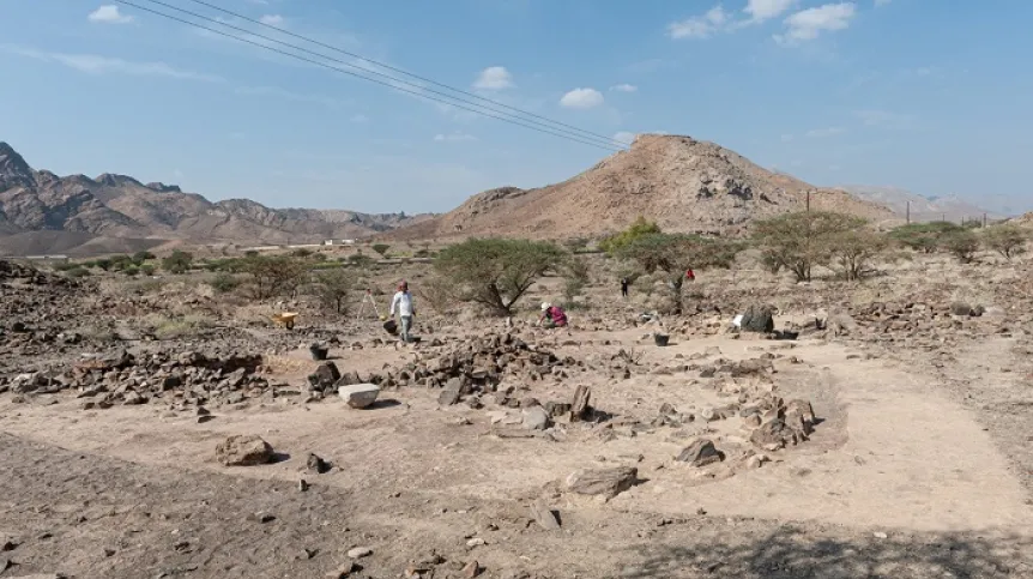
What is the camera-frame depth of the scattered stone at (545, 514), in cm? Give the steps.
Edge pixels: (534, 500), (553, 530)
Real size parallel to the image plane ≈ 28.2 cm
Apparent size = √((553 − 534)² + (530 − 500)²) = 36 px
Focal length ≈ 750 px
Distance from the camera = focal length × real size / apparent size = 750 × 28.2 / 36 = 587.5 cm
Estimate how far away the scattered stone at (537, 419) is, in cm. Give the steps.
Edge pixels: (521, 419), (550, 419)
Real size parallel to the image plane ≈ 33.6 cm
Apparent size = 550 − 521 = 29 px
Distance from the camera = focal length × real size / apparent size = 750 × 33.6 / 29 = 869.0 cm
